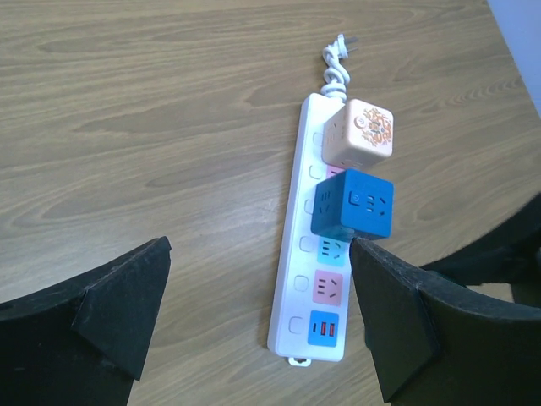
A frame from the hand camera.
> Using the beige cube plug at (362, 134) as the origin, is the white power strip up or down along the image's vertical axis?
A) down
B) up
A
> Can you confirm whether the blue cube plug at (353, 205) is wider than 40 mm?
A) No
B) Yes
B
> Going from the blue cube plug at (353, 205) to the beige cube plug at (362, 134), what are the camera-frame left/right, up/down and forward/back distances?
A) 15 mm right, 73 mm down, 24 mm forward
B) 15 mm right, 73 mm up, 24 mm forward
B
